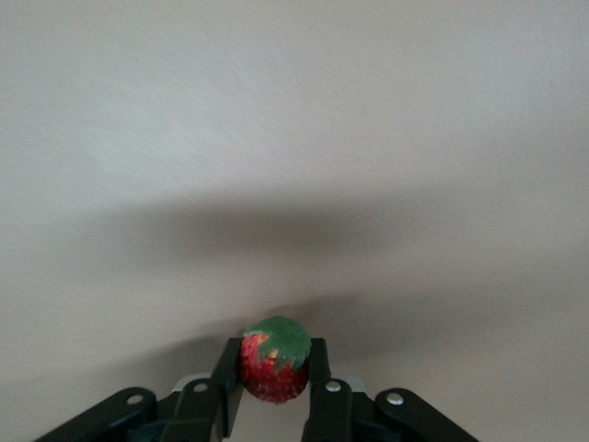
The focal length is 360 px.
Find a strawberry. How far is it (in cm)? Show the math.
Pixel: (274, 352)
Opposite edges: (271, 401), (278, 316)
Size in pixels = √((278 − 271)² + (401 − 316)²) = 85 px
Actual size ≈ 3.3 cm
Depth = focal length × actual size ÷ size in pixels = 360 × 3.3 ÷ 85 = 14.0 cm
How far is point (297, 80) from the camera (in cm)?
15.4
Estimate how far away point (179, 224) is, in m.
0.154
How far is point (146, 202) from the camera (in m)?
0.151
